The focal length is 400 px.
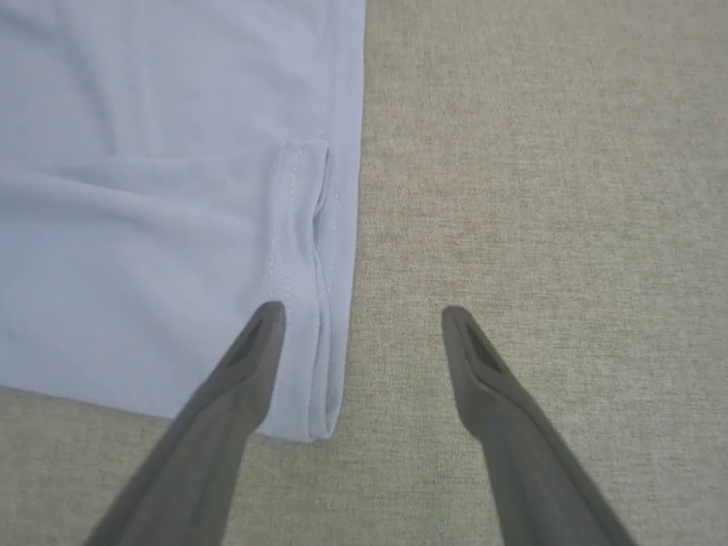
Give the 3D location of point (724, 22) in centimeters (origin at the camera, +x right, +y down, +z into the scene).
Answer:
(21.1, -14.7, 22.9)

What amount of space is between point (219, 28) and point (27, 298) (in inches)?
6.34

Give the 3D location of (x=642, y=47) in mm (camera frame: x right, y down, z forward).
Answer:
(150, -121, 214)

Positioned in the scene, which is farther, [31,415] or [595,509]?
[31,415]

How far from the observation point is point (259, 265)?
0.507ft

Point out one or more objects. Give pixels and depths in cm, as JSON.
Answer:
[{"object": "garment", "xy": [74, 190], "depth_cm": 15.7}]

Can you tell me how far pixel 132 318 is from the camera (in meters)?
0.150

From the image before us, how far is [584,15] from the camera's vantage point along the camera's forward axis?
8.67 inches

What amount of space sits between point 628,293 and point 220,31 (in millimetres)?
233

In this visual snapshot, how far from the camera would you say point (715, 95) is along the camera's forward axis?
20.6cm

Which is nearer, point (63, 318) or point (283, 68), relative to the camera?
point (63, 318)

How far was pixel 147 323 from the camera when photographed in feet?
0.489

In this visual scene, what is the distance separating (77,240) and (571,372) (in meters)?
0.205

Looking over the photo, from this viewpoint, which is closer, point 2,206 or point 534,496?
point 534,496

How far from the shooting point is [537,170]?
0.182 m

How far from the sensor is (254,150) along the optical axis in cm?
17.5

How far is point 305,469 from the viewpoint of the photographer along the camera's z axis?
142 millimetres

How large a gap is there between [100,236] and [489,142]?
0.175 meters
